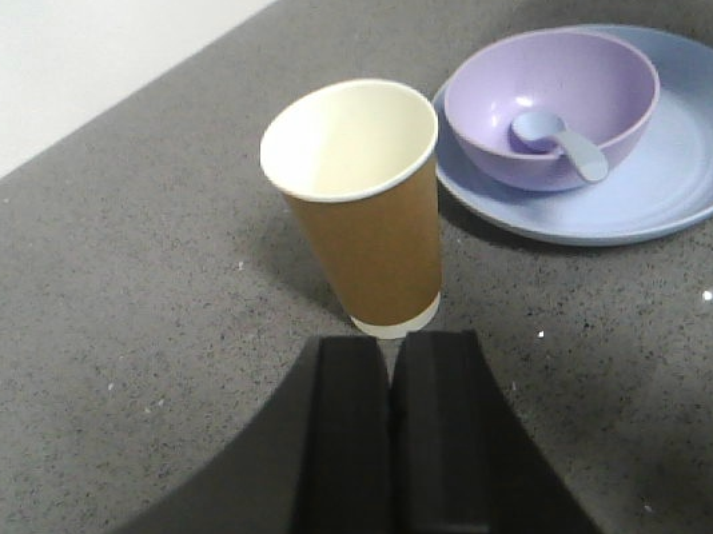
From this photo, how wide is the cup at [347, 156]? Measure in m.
about 0.075 m
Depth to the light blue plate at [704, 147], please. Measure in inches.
about 17.5 in
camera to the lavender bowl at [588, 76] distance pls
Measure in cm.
about 47.2 cm
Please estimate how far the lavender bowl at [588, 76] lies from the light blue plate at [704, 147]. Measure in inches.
about 3.6 in
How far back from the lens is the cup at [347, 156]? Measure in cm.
about 37.3 cm
